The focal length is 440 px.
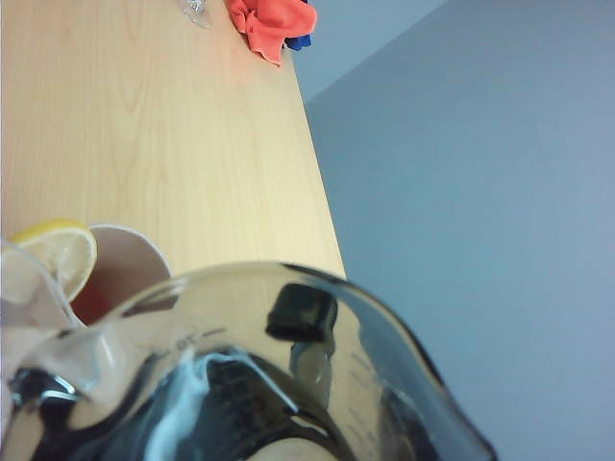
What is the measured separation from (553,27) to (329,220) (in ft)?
5.25

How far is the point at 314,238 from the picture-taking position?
668mm

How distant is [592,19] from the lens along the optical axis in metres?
1.66

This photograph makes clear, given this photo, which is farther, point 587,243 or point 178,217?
point 587,243

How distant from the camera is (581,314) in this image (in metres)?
1.30

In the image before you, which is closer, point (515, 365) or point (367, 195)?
point (515, 365)

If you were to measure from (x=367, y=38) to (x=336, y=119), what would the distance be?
1.493 feet

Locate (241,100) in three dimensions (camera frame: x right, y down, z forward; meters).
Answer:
(-0.111, -0.200, 0.679)

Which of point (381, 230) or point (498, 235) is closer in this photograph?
point (498, 235)

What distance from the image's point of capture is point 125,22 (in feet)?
1.73

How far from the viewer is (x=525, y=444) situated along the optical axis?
1249mm

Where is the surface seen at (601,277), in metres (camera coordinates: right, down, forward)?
(0.866, 0.144, 1.319)

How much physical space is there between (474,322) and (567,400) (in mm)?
352

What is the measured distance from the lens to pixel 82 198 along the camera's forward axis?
36.6 cm

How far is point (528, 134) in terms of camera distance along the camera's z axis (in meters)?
1.67

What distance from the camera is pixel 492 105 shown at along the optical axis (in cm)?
182.6

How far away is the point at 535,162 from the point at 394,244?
2.024 feet

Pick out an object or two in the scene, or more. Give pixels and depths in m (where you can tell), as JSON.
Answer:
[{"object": "measuring cup", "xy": [241, 366]}, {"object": "red cloth", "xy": [269, 20], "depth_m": 0.807}]
